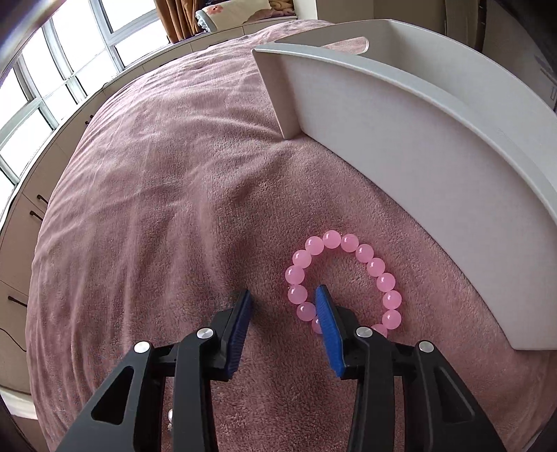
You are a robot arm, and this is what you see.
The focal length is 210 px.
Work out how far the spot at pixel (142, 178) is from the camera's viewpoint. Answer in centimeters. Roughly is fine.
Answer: It's roughly 18 centimeters from the lens.
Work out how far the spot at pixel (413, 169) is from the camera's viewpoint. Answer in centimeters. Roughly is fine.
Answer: It's roughly 10 centimeters from the lens.
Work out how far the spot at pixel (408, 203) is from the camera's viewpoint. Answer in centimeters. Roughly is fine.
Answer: It's roughly 13 centimeters from the lens.
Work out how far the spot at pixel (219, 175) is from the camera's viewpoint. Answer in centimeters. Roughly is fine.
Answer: It's roughly 16 centimeters from the lens.
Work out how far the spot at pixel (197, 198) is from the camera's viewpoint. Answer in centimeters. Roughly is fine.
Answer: It's roughly 16 centimeters from the lens.
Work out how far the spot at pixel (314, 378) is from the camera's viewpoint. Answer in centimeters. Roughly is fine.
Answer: It's roughly 10 centimeters from the lens.
